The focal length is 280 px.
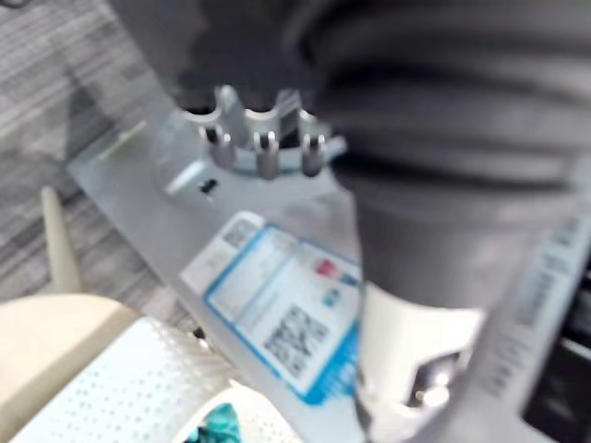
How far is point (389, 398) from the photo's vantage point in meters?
0.09

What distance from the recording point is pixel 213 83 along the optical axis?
0.270ft

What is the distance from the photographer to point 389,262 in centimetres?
6.6

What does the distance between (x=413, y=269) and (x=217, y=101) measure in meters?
0.11

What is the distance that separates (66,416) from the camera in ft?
0.70

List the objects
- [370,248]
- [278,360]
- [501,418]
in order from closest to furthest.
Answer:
[370,248] < [501,418] < [278,360]

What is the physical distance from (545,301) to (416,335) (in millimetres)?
64

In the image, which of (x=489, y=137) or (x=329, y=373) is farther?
(x=329, y=373)

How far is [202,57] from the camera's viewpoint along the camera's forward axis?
7.3cm

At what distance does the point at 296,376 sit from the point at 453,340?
0.07m

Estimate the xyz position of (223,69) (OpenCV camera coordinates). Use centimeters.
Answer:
(-2.1, -4.2, 7.5)

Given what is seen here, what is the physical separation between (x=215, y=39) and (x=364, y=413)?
0.12 m

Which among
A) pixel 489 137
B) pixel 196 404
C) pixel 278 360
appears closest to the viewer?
pixel 489 137

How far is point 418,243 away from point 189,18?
0.237 ft

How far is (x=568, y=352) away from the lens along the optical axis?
0.09 m

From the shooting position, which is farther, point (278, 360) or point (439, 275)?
point (278, 360)

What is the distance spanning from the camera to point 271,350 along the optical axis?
0.13 metres

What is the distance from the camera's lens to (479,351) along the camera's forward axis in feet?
0.33

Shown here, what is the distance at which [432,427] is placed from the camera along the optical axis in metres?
0.10

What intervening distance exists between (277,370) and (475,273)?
0.306 feet

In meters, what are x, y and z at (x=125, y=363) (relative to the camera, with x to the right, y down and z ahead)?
(-0.147, 0.112, 0.232)

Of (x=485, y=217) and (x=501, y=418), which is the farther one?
(x=501, y=418)

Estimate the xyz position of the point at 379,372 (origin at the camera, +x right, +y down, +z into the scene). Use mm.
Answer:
(23, 43, 83)
